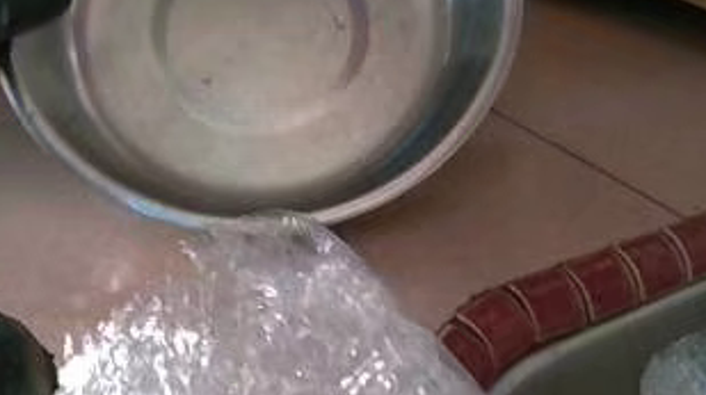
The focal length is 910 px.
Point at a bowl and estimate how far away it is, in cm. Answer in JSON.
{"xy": [289, 35], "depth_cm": 29.7}
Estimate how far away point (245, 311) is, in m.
0.20
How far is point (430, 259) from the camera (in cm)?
27.2
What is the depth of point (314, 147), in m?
0.29
